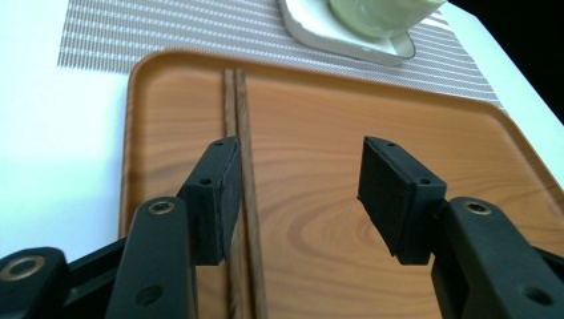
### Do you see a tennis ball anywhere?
no

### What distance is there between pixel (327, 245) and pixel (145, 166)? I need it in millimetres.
103

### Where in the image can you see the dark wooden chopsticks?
(238, 120)

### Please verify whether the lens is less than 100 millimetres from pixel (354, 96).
no

